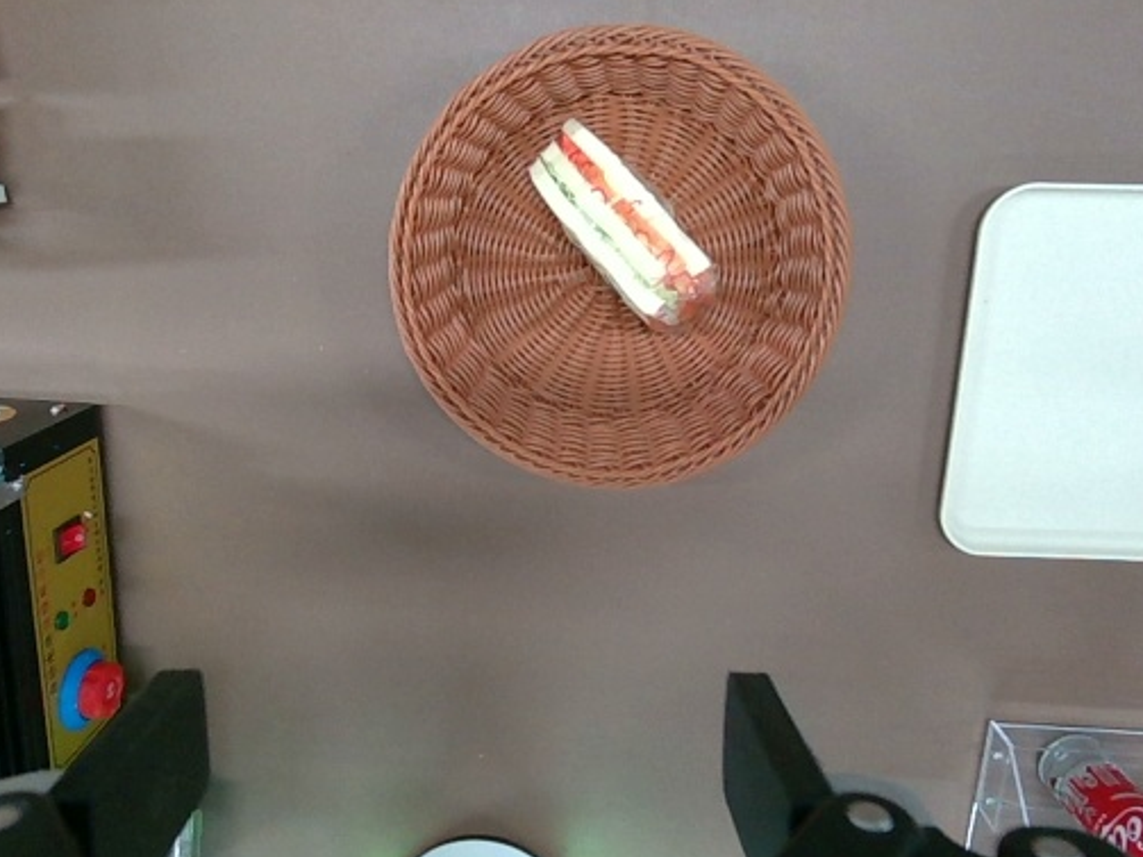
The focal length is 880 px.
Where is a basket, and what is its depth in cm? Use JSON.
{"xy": [523, 344], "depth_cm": 62.2}
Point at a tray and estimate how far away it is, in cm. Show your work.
Position in the image: (1105, 426)
Opposite edges: (1099, 558), (1105, 188)
Span in pixels = sqrt((1105 - 1099)**2 + (558 - 188)**2) = 370 px
Physical span ~ 26.8 cm
Depth = focal length * physical span / span in pixels = 880 * 26.8 / 370 = 63.7 cm
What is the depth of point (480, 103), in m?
0.55
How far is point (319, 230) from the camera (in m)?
0.62
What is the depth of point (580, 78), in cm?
55.7
